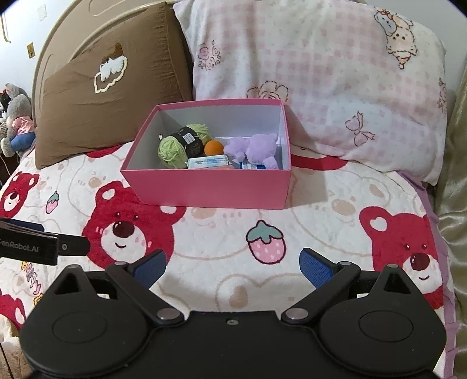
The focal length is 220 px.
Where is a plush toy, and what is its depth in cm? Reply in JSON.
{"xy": [260, 147], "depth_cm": 40.0}
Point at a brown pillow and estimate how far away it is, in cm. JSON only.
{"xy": [99, 99], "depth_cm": 47.2}
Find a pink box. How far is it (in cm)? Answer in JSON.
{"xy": [156, 184], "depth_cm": 35.9}
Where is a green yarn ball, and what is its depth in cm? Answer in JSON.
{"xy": [171, 152], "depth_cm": 40.7}
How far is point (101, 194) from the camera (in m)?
0.455
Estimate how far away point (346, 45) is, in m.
0.303
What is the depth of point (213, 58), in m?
0.404
